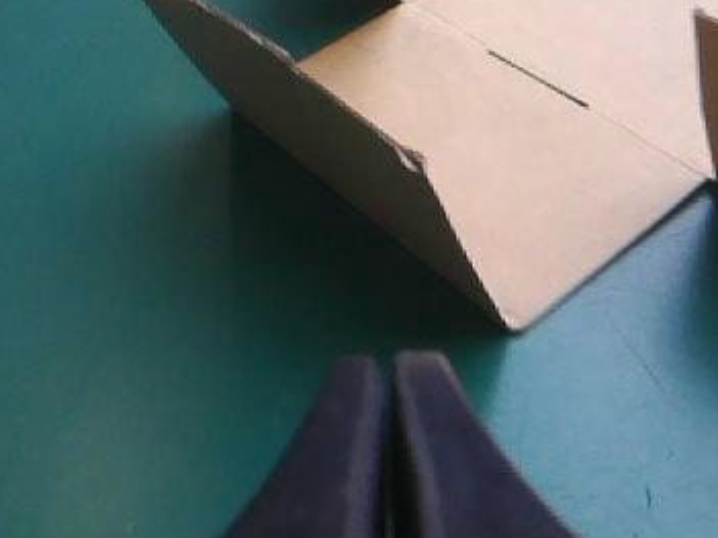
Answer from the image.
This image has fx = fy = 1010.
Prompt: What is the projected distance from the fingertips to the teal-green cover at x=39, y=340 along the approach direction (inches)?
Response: 8.4 inches

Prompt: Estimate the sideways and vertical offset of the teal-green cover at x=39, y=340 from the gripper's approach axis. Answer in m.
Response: 0.118 meters left, 0.113 meters down

